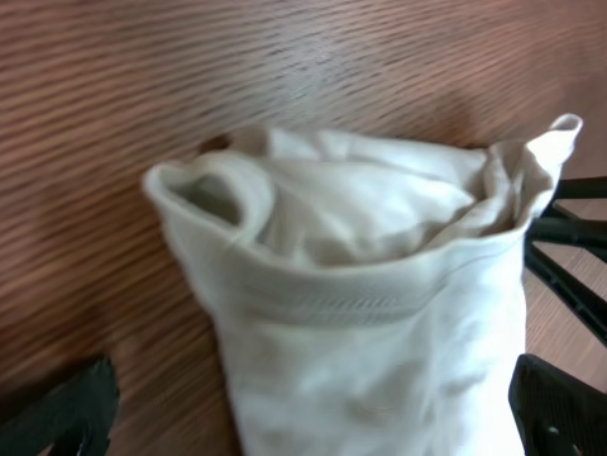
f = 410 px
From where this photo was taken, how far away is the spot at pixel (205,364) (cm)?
12
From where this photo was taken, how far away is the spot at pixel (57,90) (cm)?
9
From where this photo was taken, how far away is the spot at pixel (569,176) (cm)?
27
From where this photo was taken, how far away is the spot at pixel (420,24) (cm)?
15
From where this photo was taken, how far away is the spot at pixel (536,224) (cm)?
18
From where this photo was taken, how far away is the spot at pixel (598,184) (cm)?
20
